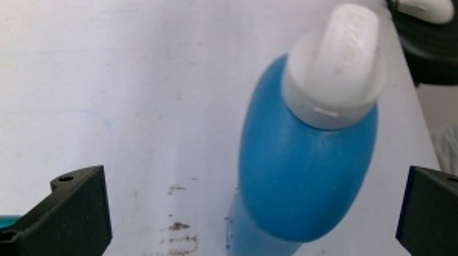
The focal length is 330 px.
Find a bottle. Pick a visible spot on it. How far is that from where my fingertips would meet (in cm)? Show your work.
Where the fingertips would meet: pixel (252, 195), depth ~ 11.4 cm
Bottle: pixel (310, 122), depth ~ 11.0 cm
Forward = object depth - fingertip depth = 11.0 - 11.4 = -0.4 cm
Right of the fingertips ~ 1.9 cm
Down from the fingertips ~ -2.5 cm
Straight-line distance = sqrt(forward**2 + right**2 + down**2) = sqrt((-0.4)**2 + 1.9**2 + (-2.5)**2) = 3.2 cm
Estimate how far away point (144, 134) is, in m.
0.307
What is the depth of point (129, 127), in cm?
31.0
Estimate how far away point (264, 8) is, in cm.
37.0
